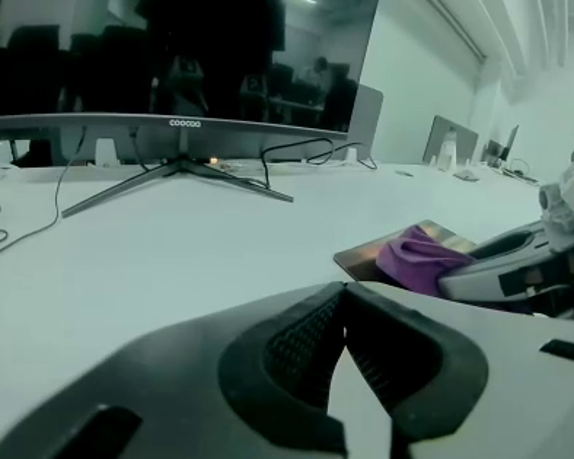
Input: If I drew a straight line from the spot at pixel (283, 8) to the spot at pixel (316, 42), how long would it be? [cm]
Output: Roughly 8.1 centimetres.
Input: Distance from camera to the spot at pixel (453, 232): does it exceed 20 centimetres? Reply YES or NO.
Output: YES
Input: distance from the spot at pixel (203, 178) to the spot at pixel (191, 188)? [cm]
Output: The distance is about 4.6 centimetres.
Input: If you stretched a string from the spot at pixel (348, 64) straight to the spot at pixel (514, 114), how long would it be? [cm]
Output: Roughly 281.6 centimetres in a straight line.
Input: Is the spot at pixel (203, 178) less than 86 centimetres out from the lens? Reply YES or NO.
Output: YES
